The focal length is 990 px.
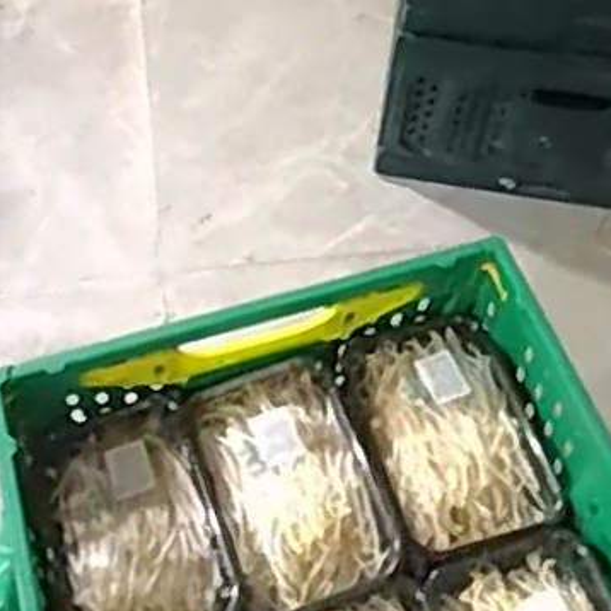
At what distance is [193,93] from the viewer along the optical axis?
6.345 ft

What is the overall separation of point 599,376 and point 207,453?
3.518 feet

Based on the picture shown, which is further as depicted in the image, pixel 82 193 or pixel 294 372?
pixel 82 193

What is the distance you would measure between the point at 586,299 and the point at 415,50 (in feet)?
1.683

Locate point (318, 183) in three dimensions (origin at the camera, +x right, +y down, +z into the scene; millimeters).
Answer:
(22, -228, 1830)

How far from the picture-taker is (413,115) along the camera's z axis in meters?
1.688

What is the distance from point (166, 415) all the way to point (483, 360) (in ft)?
0.838

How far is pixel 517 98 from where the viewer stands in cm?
161.4

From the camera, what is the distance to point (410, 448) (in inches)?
30.21

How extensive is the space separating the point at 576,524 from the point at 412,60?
1012mm

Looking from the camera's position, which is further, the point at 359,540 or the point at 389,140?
the point at 389,140

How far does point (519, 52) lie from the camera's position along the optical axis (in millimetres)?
1533

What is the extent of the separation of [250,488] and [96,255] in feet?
3.428

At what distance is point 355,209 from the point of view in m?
1.829

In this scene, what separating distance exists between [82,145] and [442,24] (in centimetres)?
70.9

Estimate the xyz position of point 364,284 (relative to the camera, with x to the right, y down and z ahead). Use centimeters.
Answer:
(4.4, -1.8, 76.7)

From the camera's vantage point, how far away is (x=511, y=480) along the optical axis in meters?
0.769

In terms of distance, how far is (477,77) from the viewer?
1.591 metres

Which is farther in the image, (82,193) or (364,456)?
(82,193)

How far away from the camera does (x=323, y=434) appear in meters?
0.768

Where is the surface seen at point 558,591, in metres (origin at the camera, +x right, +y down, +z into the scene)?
(0.171, 0.193, 0.717)
